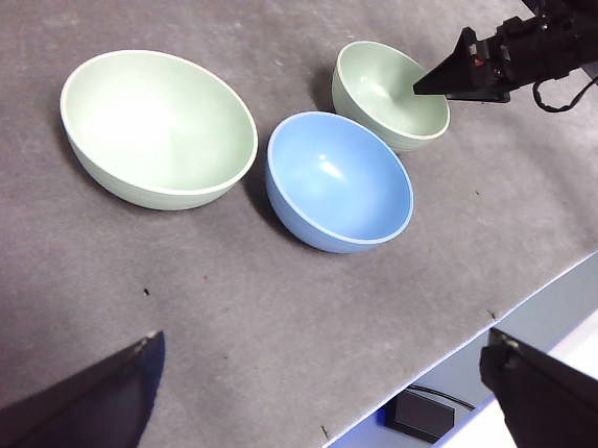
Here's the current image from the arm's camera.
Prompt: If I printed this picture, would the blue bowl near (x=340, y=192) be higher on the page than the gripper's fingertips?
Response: Yes.

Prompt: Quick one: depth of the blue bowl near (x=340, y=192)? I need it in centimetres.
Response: About 45.8 centimeters.

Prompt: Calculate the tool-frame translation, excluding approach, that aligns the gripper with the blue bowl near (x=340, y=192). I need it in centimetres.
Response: 1.4 centimeters right, 3.5 centimeters down.

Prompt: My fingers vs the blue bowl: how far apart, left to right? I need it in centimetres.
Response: 1.4 centimeters right.

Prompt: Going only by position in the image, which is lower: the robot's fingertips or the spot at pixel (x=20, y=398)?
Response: The spot at pixel (x=20, y=398).

